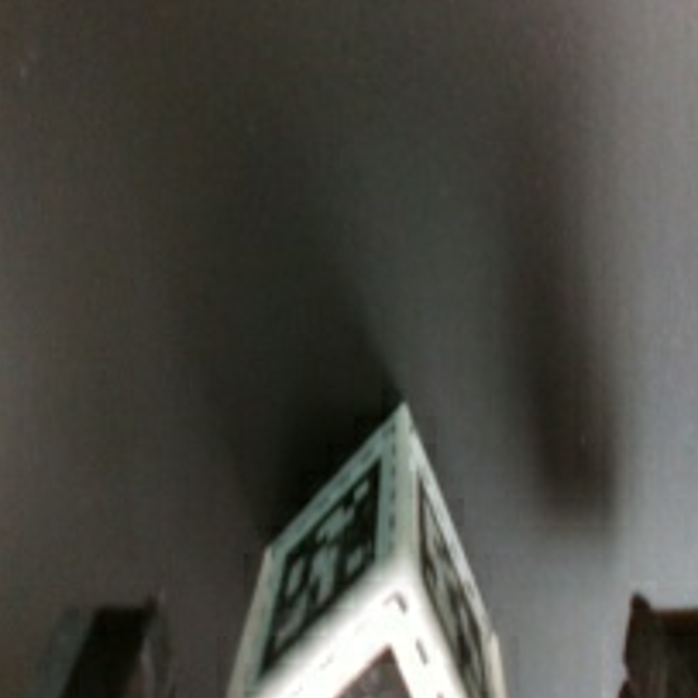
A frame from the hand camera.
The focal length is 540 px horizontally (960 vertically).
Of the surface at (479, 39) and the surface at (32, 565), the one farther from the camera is the surface at (32, 565).
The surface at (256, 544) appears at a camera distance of 99 mm.
